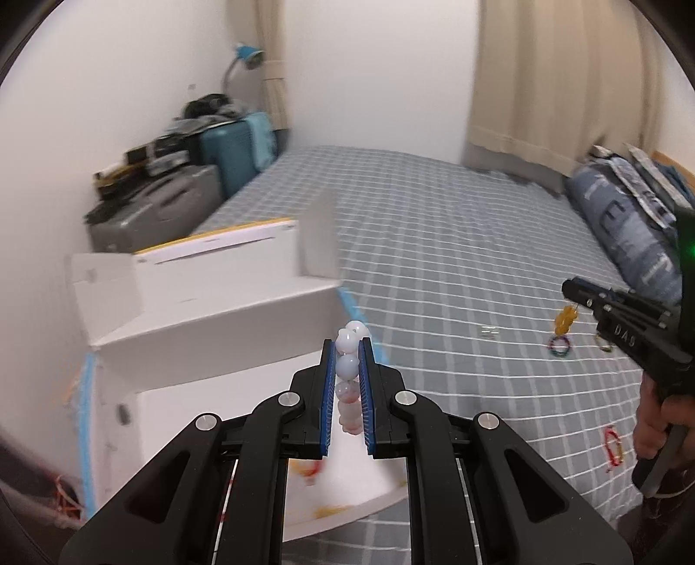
ok so the open white box at (208, 326) and pixel (205, 196), which one is further away from the camera in this shot
Pixel (205, 196)
ok so pixel (410, 426) and pixel (241, 224), which one is further away from the camera in this shot
Pixel (241, 224)
ok so pixel (430, 188) and pixel (156, 281), which one is further away from the camera in this shot
Pixel (430, 188)
ok so pixel (402, 155) and pixel (250, 306), which one is further away from the camera in this shot
Pixel (402, 155)
If you stretched a string from pixel (410, 426) straight to the open white box at (208, 326), how long would it be?
Approximately 26.4 cm
